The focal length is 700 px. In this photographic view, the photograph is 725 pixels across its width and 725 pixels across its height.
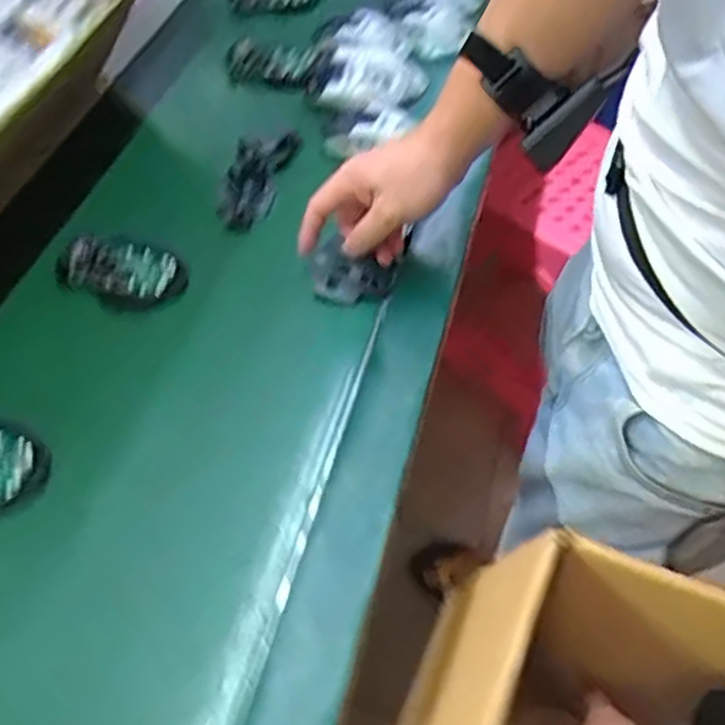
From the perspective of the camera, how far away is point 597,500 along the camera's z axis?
53.0 centimetres

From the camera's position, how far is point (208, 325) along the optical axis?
61.7 centimetres

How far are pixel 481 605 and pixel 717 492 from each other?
17.9 cm

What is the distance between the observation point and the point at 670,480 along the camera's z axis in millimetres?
490

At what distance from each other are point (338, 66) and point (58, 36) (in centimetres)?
28.4

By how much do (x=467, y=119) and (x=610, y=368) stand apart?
215mm

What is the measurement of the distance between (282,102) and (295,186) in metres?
0.131

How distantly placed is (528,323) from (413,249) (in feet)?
2.479

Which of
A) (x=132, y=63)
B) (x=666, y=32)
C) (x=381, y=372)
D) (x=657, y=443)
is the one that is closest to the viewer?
(x=666, y=32)

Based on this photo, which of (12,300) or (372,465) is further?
(12,300)

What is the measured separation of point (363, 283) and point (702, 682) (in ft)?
1.282

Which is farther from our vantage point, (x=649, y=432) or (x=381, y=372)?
(x=381, y=372)

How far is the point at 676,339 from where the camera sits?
1.451ft

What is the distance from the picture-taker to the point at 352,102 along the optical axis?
2.380ft

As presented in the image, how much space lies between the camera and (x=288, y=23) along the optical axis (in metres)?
0.861

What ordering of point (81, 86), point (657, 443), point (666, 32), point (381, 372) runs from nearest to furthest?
1. point (666, 32)
2. point (657, 443)
3. point (381, 372)
4. point (81, 86)

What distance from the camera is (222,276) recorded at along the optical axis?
2.097 feet

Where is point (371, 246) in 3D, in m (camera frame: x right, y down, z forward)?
(0.008, -0.097, 0.588)

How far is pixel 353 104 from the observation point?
0.723 meters

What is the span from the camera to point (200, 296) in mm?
623

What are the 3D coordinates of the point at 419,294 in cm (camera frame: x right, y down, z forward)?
(4.8, -5.8, 60.0)

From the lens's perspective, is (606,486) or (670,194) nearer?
(670,194)

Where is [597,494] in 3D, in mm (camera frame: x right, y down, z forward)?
(176, 99, 528)
